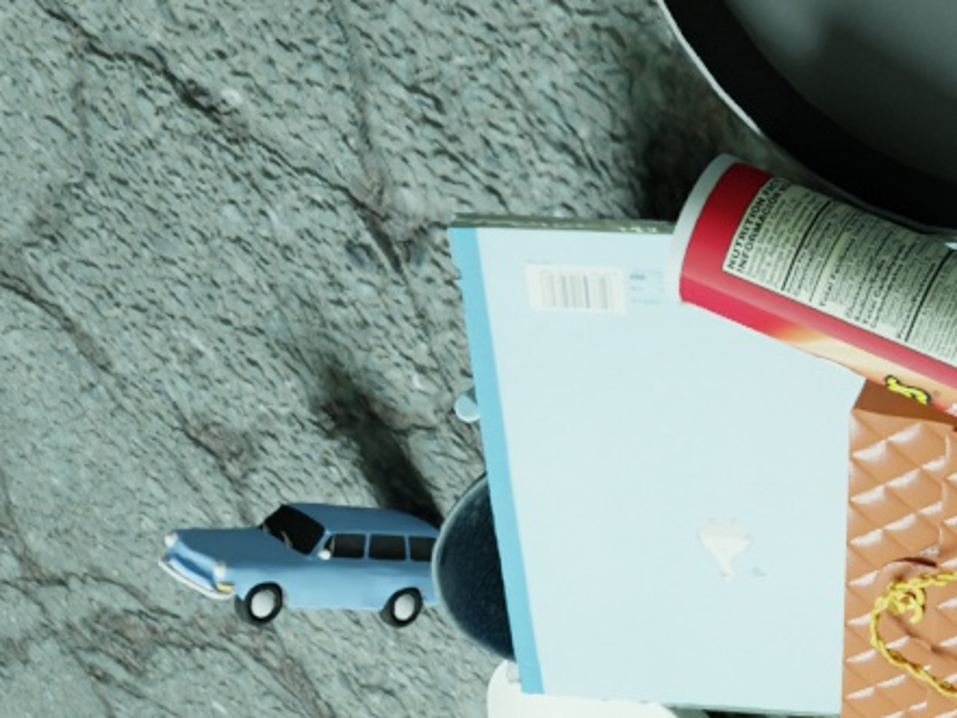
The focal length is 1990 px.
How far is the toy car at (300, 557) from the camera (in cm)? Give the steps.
Endpoints: (163, 560), (432, 566)
Physical span: about 13.3 cm
Span in pixels = sqrt((432 - 163)^2 + (566 - 560)^2) = 269 px
Depth = focal length * physical span / span in pixels = 1990 * 13.3 / 269 = 98.4 cm
